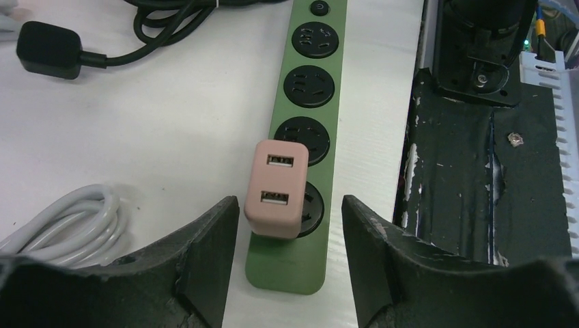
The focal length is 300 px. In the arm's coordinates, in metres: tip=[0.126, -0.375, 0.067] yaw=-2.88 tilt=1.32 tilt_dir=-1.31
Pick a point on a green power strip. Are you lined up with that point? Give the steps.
Green power strip: at (286, 262)
Where the gripper would land if lowered vertically: (290, 201)
Error right in the image ≈ -0.003 m
Error up in the image ≈ -0.026 m
Image right, in the arm's axes = (cos(yaw), sin(yaw)) = (cos(-2.88), sin(-2.88)) = (-0.966, -0.259)
Image up, in the arm's axes = (-sin(yaw), cos(yaw)) = (0.259, -0.966)
Move = error right × image right + error up × image up = -0.003 × (-0.966, -0.259) + (-0.026) × (0.259, -0.966) = (-0.004, 0.026) m
Target = tip + move = (0.126, -0.375) + (-0.004, 0.026) = (0.122, -0.349) m
Distance to move = √((-0.004)² + 0.026²) = 0.026 m
Lined up (within 0.02 m)? 0.026 ≥ 0.02, so no
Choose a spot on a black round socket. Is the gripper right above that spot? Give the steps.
Black round socket: at (308, 83)
Where the gripper would land if lowered vertically: (290, 201)
Error right in the image ≈ 0.012 m
Error up in the image ≈ 0.096 m
Image right, in the arm's axes = (cos(yaw), sin(yaw)) = (cos(-2.88), sin(-2.88)) = (-0.966, -0.259)
Image up, in the arm's axes = (-sin(yaw), cos(yaw)) = (0.259, -0.966)
Move = error right × image right + error up × image up = 0.012 × (-0.966, -0.259) + 0.096 × (0.259, -0.966) = (0.013, -0.096) m
Target = tip + move = (0.126, -0.375) + (0.013, -0.096) = (0.139, -0.471) m
Distance to move = √(0.013² + (-0.096)²) = 0.097 m
Lined up (within 0.02 m)? 0.097 ≥ 0.02, so no
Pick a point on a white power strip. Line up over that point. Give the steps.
White power strip: at (541, 73)
Where the gripper would land if lowered vertically: (290, 201)
Error right in the image ≈ 0.223 m
Error up in the image ≈ 0.136 m
Image right, in the arm's axes = (cos(yaw), sin(yaw)) = (cos(-2.88), sin(-2.88)) = (-0.966, -0.259)
Image up, in the arm's axes = (-sin(yaw), cos(yaw)) = (0.259, -0.966)
Move = error right × image right + error up × image up = 0.223 × (-0.966, -0.259) + 0.136 × (0.259, -0.966) = (-0.180, -0.189) m
Target = tip + move = (0.126, -0.375) + (-0.180, -0.189) = (-0.054, -0.564) m
Distance to move = √((-0.180)² + (-0.189)²) = 0.261 m
Lined up to begin with (within 0.02 m)? 0.261 ≥ 0.02, so no
